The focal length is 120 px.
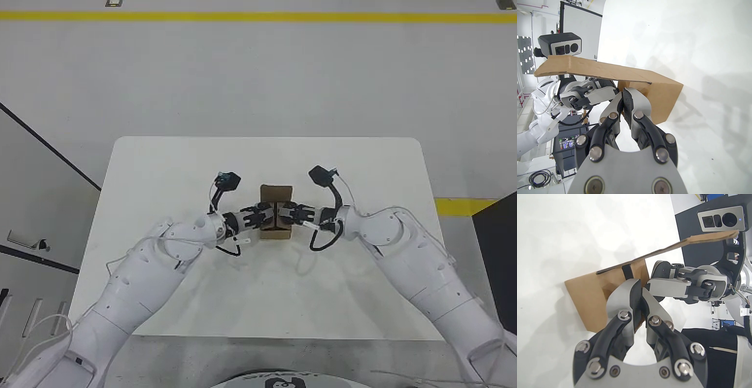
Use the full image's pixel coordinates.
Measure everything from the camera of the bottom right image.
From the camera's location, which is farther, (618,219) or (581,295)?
(618,219)

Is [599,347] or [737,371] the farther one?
[737,371]

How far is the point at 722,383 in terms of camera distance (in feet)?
1.619

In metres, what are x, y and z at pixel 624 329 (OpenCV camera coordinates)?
(-0.007, 0.029, 0.087)

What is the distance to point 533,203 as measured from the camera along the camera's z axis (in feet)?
0.450

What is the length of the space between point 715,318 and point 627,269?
6.947 meters

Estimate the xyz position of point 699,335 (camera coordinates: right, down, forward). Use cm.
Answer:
(40.3, 27.4, 70.0)

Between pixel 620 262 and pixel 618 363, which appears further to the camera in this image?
pixel 620 262

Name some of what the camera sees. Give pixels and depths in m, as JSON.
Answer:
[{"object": "carton", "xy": [587, 296], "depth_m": 0.146}]

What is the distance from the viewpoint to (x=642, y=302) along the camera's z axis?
11.6cm

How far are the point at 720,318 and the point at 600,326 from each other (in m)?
7.139

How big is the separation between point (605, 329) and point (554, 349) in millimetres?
118

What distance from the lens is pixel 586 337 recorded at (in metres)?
0.181

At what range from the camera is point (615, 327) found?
83 millimetres

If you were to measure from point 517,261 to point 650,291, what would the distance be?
157 mm

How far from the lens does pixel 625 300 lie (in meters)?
0.101

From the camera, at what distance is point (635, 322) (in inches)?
4.43

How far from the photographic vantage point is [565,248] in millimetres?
166
